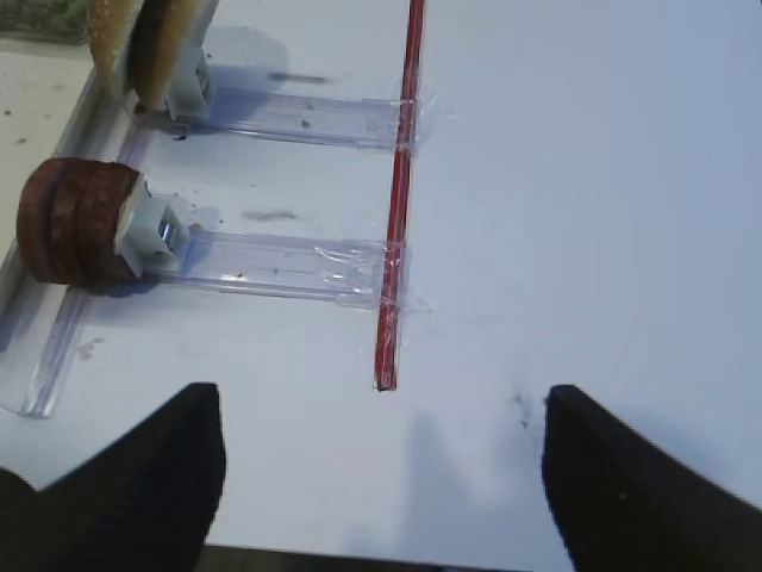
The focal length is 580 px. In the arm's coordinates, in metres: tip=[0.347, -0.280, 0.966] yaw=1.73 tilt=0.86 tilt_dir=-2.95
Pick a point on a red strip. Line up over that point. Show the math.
Red strip: pixel (387, 340)
Going straight down, the gripper lands at: (395, 508)
Offset right in the picture ≈ -0.003 m
Offset up in the picture ≈ 0.083 m
Picture right, in the arm's axes = (cos(yaw), sin(yaw)) = (cos(1.73), sin(1.73)) = (-0.159, 0.987)
Picture up, in the arm's axes = (-sin(yaw), cos(yaw)) = (-0.987, -0.159)
Move = offset right * picture right + offset up * picture up = -0.003 * (-0.159, 0.987) + 0.083 * (-0.987, -0.159) = (-0.081, -0.016) m
Goal = tip + move = (0.347, -0.280) + (-0.081, -0.016) = (0.266, -0.296) m
Distance to move = sqrt((-0.081)^2 + (-0.016)^2) = 0.083 m
Already lined up (within 0.02 m)? 0.083 >= 0.02, so no
